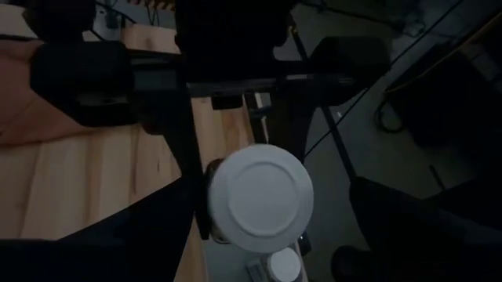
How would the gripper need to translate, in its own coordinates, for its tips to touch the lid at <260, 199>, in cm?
Approximately 0.7 cm to the left, 0.6 cm down and 0.1 cm back.
